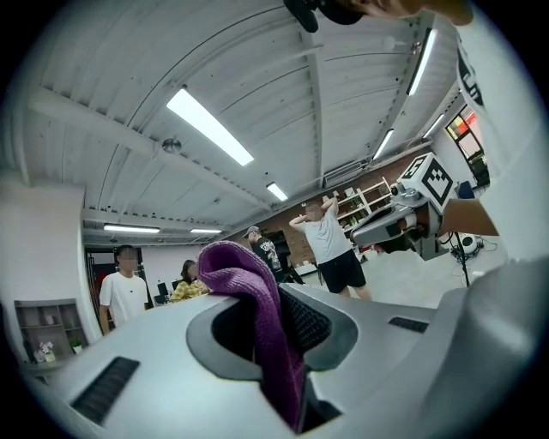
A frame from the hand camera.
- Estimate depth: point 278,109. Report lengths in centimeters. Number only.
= 137.0
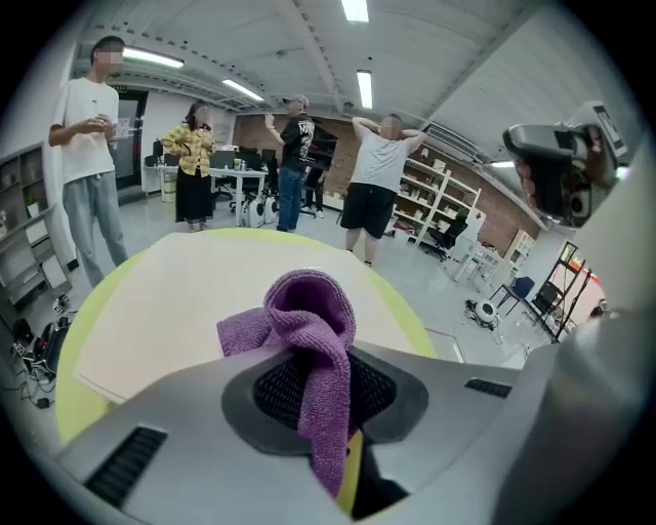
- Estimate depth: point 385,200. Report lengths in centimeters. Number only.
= 129.9
